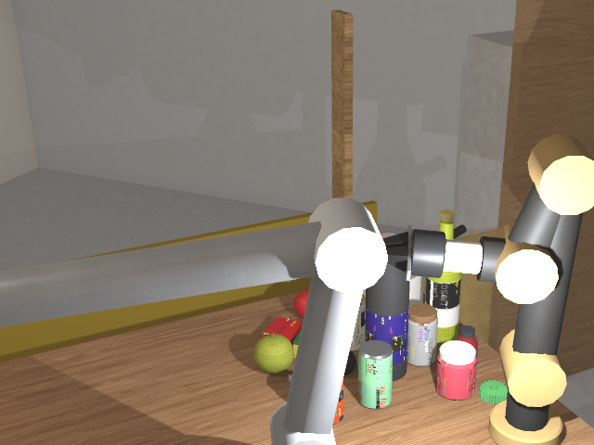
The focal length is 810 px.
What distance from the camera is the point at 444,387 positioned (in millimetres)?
1597

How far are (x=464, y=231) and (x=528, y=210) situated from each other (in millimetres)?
722

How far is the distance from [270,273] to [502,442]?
621 millimetres

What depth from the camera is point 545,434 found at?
1445mm

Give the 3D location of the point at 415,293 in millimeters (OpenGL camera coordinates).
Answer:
(271, -163, -1858)

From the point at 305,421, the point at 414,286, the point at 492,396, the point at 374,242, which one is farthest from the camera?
the point at 414,286

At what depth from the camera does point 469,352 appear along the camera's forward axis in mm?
1582

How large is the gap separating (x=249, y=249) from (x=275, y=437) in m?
0.340

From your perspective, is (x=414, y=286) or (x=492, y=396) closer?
(x=492, y=396)

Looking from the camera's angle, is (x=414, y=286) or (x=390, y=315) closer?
(x=390, y=315)

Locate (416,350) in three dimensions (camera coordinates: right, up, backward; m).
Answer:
(0.250, -0.269, -1.696)

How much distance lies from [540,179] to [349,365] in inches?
24.14

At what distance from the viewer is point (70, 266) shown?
3.694ft

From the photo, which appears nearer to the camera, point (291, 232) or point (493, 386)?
point (291, 232)

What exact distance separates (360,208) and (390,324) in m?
0.500

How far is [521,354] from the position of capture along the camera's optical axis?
1.402m

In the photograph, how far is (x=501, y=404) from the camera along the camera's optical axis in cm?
152.9

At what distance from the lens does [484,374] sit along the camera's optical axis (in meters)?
1.683

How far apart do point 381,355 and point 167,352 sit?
514 millimetres

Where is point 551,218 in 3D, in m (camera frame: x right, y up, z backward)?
(0.407, 0.007, -1.285)

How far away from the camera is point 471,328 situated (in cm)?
165.7

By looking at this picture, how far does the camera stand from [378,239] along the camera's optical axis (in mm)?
1106

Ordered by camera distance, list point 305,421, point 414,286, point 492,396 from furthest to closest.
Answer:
1. point 414,286
2. point 492,396
3. point 305,421
